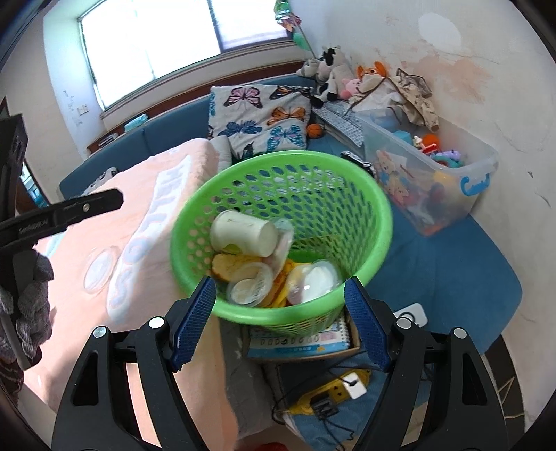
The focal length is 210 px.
Question: Looking at this photo, what's the depth of pixel <391, 162>? Answer in cm.
Answer: about 54.9 cm

Question: Looking at this photo, what's the depth of pixel <372, 345>? Answer in cm.
Answer: about 7.2 cm

Question: Looking at this photo, what's the depth of pixel <246, 50>? Answer in cm.
Answer: about 140.4 cm

